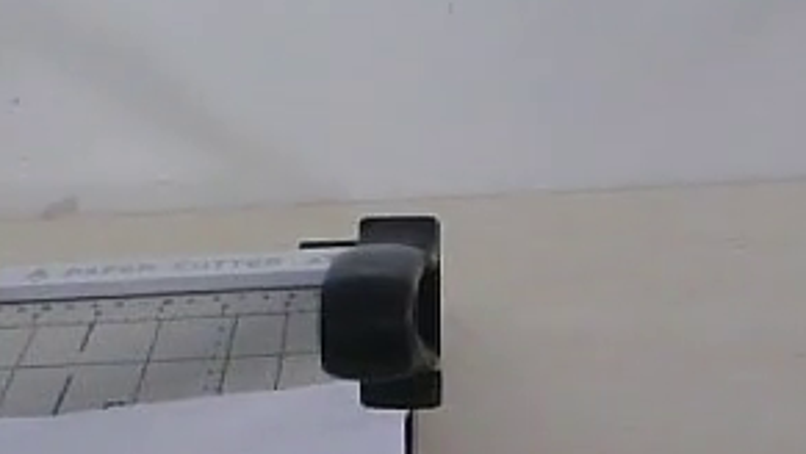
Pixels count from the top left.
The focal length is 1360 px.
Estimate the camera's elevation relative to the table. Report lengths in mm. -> 301 millimeters
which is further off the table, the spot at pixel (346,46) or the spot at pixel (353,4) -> the spot at pixel (353,4)
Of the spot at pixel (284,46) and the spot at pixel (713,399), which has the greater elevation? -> the spot at pixel (284,46)
